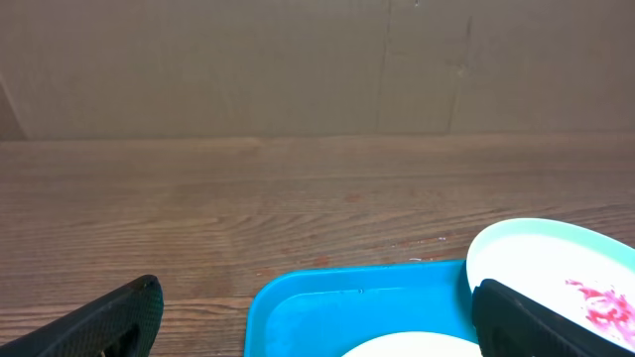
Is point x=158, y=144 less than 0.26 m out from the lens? nope
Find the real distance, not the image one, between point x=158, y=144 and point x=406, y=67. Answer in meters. 0.468 m
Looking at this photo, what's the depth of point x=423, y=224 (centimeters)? 38.8 cm
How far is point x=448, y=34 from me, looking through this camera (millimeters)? 554 mm
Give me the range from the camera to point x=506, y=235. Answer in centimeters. 32.1 cm
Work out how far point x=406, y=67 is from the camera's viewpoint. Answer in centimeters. 57.7 cm
